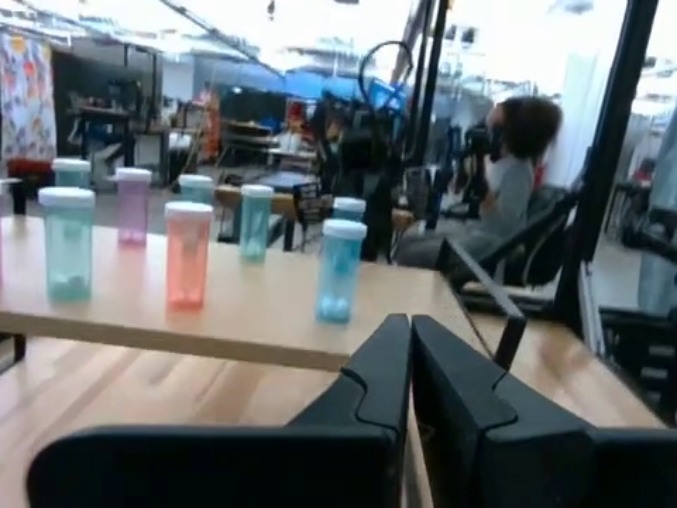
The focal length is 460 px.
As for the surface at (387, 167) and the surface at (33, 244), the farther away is the surface at (387, 167).
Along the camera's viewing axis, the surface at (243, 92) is 473.4 centimeters out.
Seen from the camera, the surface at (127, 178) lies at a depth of 38.6 centimeters.
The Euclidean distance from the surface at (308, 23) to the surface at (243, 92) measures 94.2 centimeters.
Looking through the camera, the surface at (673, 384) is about 74.1 centimeters away.
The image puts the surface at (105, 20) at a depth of 464.4 centimeters.
